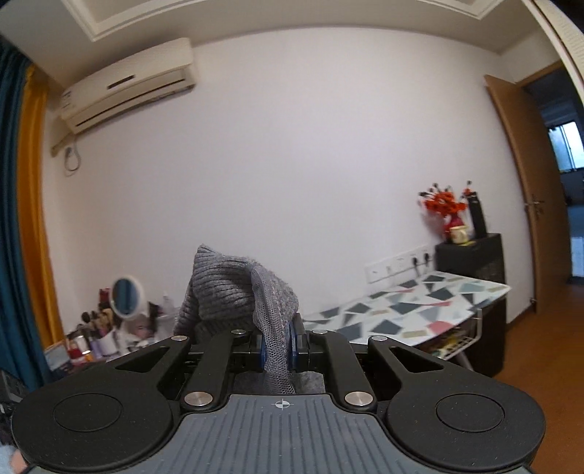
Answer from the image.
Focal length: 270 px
Q: What's the z-distance of the black cabinet from the camera?
A: approximately 3.7 ft
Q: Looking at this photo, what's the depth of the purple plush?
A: This image doesn't seem to have a purple plush in it.
